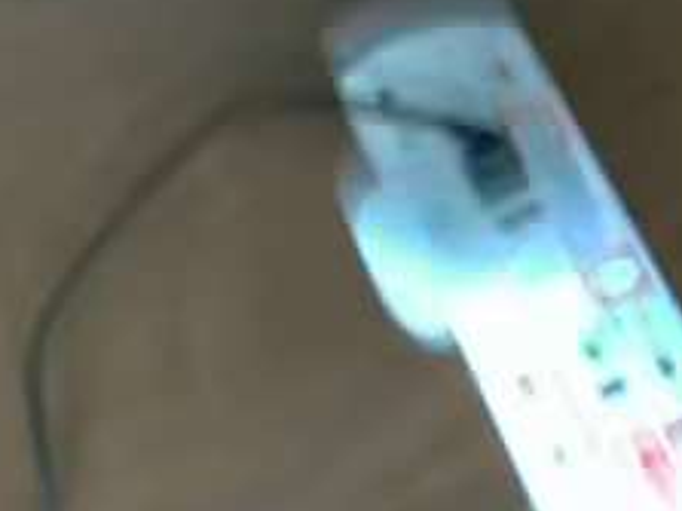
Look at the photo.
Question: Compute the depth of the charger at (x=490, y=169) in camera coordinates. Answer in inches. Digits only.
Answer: 11.4

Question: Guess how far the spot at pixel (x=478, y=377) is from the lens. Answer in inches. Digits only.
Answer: 12.2

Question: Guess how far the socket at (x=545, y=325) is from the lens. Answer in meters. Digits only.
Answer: 0.309

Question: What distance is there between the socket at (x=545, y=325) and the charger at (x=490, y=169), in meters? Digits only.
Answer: 0.053

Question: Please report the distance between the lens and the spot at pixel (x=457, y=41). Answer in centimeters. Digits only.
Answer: 34.1

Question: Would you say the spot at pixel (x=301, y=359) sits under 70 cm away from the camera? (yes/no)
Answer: yes

